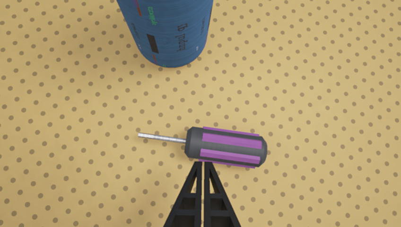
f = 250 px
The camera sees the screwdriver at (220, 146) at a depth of 15.3 cm.
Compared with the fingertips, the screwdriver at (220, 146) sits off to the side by 1.1 cm right.
